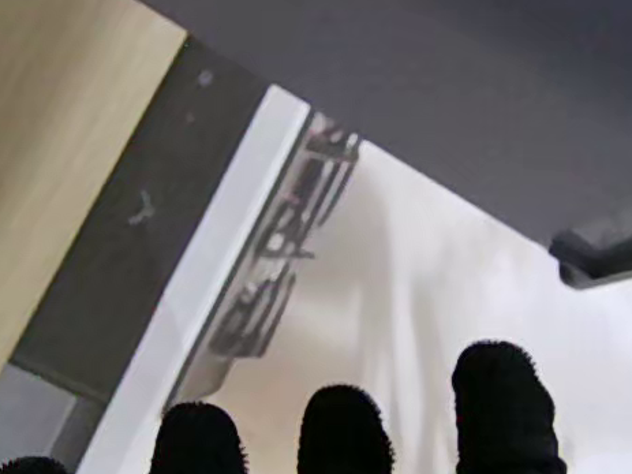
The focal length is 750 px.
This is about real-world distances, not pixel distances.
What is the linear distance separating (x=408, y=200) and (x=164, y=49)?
18.6 cm

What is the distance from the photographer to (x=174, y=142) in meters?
0.533

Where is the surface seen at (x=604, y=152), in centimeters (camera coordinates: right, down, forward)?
(7.8, -2.3, 19.4)

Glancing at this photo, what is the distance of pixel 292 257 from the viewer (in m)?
0.510

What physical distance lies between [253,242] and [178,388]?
0.108 meters

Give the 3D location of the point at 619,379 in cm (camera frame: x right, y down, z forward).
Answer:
(20.2, 9.4, 47.0)

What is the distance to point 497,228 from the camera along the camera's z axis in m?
0.499

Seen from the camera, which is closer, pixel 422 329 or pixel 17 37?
pixel 17 37

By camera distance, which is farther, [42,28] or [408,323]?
[408,323]

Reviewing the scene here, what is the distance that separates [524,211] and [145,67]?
30.5 centimetres

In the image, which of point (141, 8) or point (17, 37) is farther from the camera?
point (141, 8)

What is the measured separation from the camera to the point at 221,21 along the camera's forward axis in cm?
27.3

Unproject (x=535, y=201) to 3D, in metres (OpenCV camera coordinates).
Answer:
(0.075, -0.012, 0.248)

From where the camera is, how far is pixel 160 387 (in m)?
0.501

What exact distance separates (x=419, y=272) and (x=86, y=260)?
22.2 centimetres

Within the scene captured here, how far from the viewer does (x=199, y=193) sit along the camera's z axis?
0.525 metres

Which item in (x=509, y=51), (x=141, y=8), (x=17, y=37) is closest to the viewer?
(x=509, y=51)

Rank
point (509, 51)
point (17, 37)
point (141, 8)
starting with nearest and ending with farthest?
1. point (509, 51)
2. point (17, 37)
3. point (141, 8)

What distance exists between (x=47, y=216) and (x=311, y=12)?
28.1cm

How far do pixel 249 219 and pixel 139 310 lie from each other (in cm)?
9.4

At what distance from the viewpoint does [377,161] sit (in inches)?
20.41

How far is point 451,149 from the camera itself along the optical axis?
0.254 meters

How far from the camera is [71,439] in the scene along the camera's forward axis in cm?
50.1
